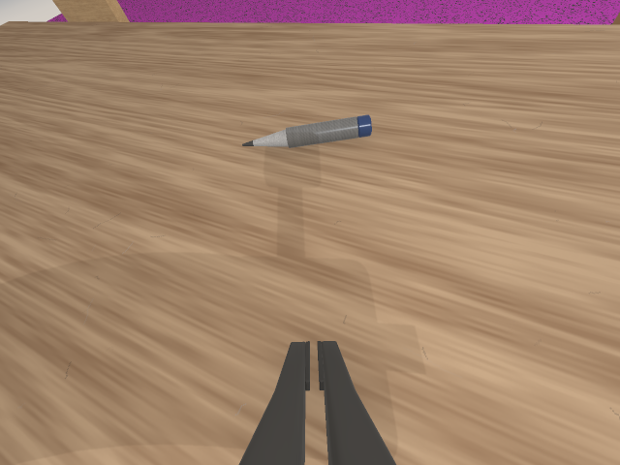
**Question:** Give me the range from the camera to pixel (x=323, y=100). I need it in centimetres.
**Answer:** 23.5 centimetres

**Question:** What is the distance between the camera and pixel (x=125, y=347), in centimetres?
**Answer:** 14.2 centimetres

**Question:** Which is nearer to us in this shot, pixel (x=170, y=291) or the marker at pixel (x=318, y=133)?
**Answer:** pixel (x=170, y=291)

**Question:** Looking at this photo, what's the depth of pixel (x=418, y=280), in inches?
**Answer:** 5.4 inches

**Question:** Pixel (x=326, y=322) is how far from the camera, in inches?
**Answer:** 5.3 inches

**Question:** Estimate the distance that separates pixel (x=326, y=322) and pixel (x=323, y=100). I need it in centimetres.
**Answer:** 18.3 centimetres

